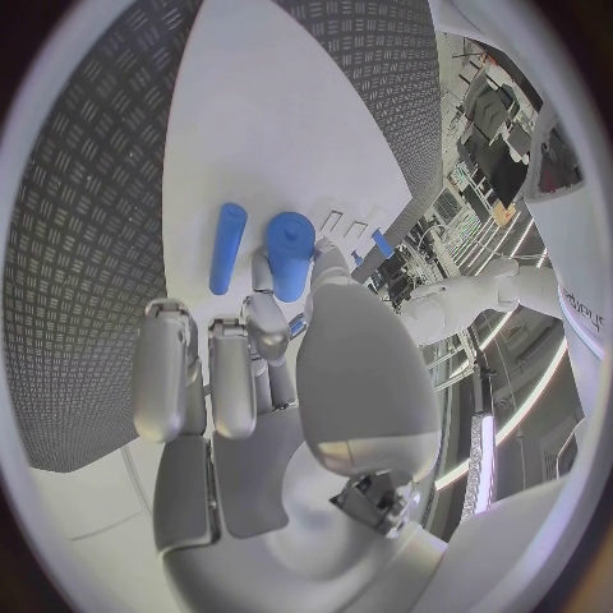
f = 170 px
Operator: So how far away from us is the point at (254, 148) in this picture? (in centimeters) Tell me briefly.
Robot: The depth is 7.5 centimeters.
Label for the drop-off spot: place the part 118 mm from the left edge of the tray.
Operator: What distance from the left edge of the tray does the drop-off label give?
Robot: The label gives 118 mm from the left edge of the tray.
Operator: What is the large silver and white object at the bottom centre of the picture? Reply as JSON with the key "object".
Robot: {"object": "robot hand"}
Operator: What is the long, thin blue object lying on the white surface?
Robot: A blue cylindrical rod
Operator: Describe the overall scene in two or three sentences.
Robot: A silver and white robot hand reaches over a white surface, with its fingers around a blue cylinder. Other blue pieces lie nearby, and dark textured material borders the surface. On the right, another robot arm and a cluttered indoor workspace with bright strip lights can be seen.
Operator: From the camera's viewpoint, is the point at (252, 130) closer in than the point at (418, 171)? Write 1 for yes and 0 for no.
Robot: 1
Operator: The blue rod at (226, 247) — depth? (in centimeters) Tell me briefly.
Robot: Estimated at 9.5 centimeters.
